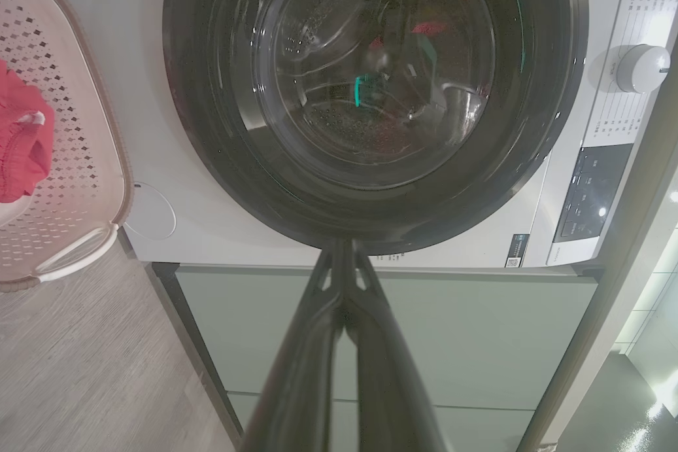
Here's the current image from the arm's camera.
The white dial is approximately 5.9 centimetres in width.
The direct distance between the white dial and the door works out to 16.6 centimetres.
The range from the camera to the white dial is 37.6 centimetres.
